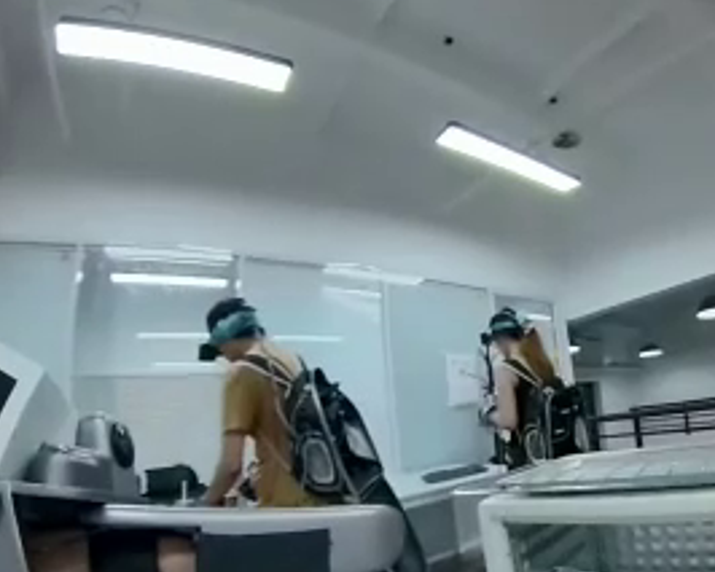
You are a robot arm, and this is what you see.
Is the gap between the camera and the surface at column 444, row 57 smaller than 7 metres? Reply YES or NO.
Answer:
YES
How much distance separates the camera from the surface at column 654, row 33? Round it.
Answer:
234 centimetres
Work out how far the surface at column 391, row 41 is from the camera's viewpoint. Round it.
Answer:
295 centimetres
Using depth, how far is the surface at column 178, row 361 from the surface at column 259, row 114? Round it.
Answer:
193 centimetres
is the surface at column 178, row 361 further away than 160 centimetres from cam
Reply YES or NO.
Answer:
YES
